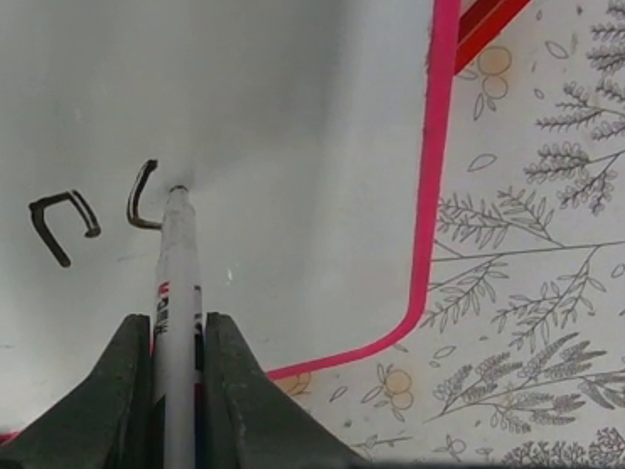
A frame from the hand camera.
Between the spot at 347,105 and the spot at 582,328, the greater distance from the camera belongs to the spot at 582,328.
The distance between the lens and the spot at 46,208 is 17.6 cm.
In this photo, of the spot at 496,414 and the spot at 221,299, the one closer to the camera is the spot at 221,299.
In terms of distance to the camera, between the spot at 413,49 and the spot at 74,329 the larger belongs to the spot at 74,329.
